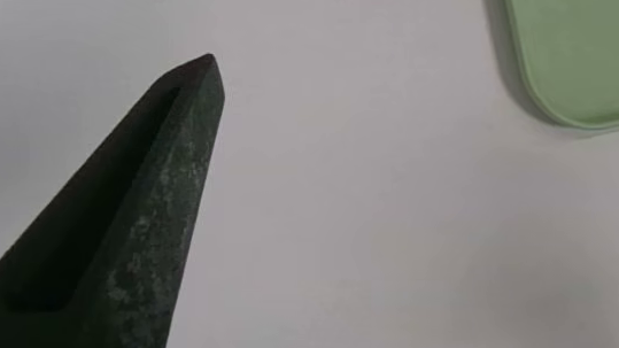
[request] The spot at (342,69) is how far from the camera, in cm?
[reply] approx. 33.2 cm
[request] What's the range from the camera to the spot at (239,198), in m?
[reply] approx. 0.325 m
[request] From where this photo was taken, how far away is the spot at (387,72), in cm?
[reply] approx. 33.4 cm
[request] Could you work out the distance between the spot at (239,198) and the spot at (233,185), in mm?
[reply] approx. 6 mm
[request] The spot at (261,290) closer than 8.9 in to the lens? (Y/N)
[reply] N
